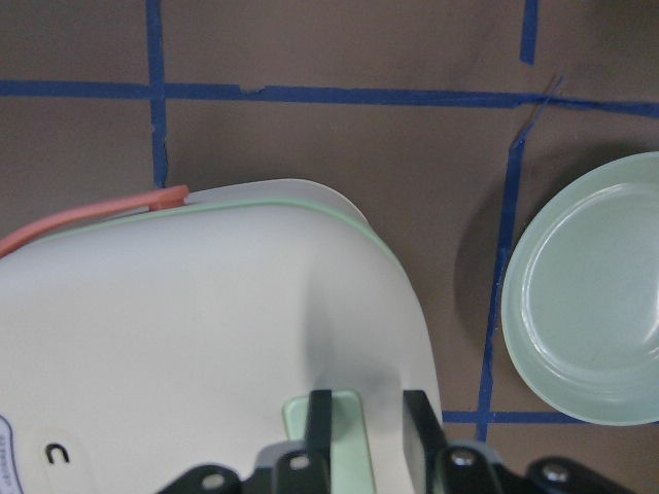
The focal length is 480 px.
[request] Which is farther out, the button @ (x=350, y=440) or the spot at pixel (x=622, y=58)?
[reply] spot at pixel (x=622, y=58)
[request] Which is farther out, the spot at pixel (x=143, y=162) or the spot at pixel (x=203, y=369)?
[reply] spot at pixel (x=143, y=162)
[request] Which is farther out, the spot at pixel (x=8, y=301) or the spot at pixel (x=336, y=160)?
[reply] spot at pixel (x=336, y=160)
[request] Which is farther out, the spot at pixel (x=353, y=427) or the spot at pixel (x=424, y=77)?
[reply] spot at pixel (x=424, y=77)
